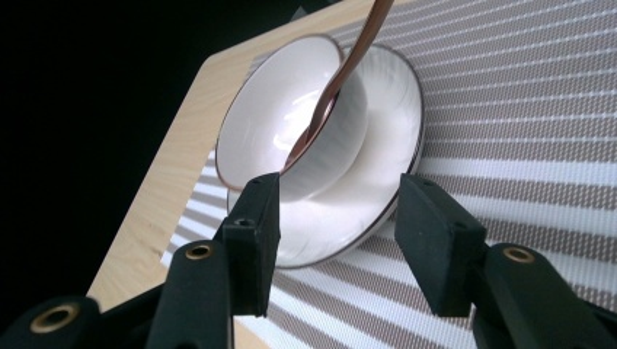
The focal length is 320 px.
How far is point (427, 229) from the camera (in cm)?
8.2
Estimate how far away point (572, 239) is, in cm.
13.8
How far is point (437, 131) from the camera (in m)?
0.206
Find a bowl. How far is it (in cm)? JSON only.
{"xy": [268, 115], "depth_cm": 24.9}
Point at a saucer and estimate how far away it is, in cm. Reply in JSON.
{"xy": [328, 221], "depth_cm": 22.5}
